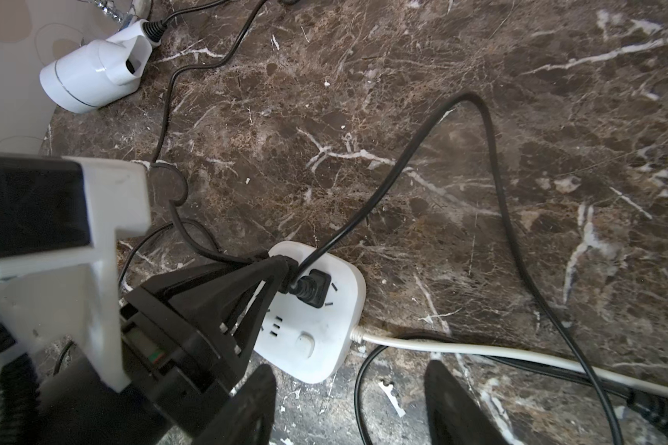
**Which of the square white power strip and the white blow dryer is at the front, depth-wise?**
the square white power strip

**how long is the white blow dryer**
approx. 0.165 metres

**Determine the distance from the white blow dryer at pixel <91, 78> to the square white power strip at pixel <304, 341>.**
approx. 0.457 metres

